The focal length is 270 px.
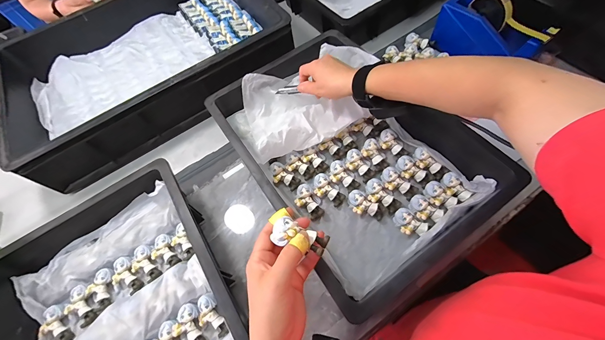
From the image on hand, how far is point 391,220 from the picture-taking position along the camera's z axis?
43.7 cm

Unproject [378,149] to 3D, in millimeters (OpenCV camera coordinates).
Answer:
(138, -37, 486)

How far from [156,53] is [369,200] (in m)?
0.628

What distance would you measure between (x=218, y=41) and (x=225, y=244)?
0.473m

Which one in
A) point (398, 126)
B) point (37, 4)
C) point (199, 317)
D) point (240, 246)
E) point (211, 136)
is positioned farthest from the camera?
point (37, 4)

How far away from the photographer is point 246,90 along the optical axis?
500 millimetres

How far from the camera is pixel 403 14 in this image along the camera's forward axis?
0.640m

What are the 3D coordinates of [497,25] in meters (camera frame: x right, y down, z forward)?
(0.353, -0.261, 0.482)

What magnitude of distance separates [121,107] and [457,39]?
65.3 cm

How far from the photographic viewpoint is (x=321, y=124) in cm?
49.7

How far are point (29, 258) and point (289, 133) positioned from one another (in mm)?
464

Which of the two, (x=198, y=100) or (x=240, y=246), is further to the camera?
(x=198, y=100)

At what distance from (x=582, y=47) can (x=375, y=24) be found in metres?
0.374

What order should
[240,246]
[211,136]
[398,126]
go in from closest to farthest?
[240,246], [398,126], [211,136]

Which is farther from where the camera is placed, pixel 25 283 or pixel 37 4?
pixel 37 4

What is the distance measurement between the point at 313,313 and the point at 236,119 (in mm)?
374

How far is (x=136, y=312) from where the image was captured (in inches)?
15.58

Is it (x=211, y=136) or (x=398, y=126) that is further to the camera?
(x=211, y=136)

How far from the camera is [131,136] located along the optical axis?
52.5 centimetres

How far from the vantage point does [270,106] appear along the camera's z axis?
539mm

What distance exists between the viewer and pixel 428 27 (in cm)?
63.5

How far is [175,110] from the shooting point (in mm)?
541

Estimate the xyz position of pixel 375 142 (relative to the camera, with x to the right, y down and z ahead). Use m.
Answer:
(0.132, -0.049, 0.482)
